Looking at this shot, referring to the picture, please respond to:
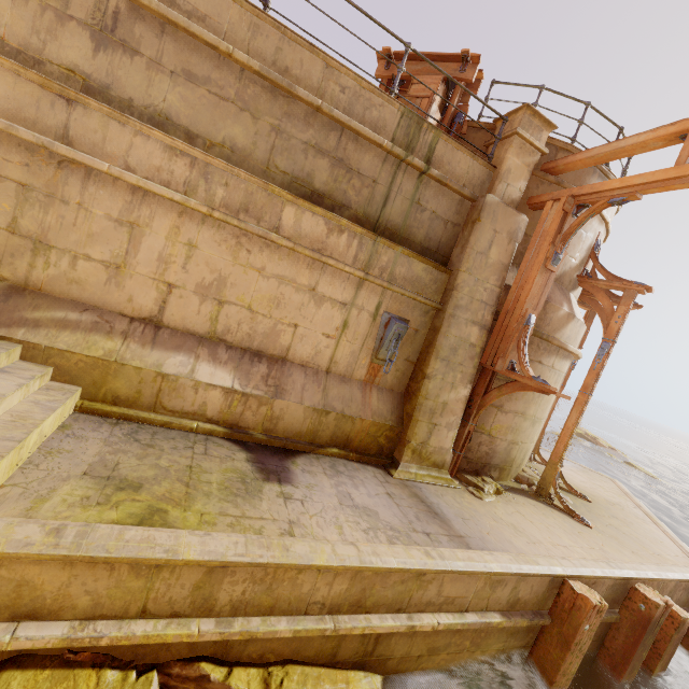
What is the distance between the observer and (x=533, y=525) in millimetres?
6098

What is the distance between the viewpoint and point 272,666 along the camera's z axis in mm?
3512

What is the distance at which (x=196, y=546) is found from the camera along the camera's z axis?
3066 millimetres

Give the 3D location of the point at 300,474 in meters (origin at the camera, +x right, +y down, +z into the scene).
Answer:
(-0.63, 1.88, 4.99)

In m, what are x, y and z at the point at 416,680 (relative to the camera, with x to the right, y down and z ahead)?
(0.91, 4.29, 4.39)

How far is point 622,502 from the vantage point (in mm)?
9758

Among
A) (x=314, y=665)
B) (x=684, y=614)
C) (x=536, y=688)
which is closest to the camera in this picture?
(x=314, y=665)

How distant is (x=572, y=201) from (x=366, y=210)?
12.0ft

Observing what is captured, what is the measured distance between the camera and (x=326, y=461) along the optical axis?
5.68 meters

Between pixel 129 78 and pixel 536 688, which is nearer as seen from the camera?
pixel 129 78

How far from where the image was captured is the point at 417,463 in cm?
635

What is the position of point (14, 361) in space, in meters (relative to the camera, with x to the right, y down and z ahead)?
(-3.99, 0.20, 4.16)

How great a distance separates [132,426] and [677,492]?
3669cm

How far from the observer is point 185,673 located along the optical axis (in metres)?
3.13

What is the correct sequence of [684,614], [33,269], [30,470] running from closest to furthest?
1. [30,470]
2. [33,269]
3. [684,614]

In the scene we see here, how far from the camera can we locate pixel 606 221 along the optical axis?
25.4 feet

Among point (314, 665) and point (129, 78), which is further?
point (129, 78)

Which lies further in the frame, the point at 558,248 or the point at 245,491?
the point at 558,248

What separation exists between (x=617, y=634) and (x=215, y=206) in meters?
9.11

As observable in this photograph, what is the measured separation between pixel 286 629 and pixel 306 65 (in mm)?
7149

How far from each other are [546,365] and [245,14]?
316 inches

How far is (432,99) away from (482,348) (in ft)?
15.7

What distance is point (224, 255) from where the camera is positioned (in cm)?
514
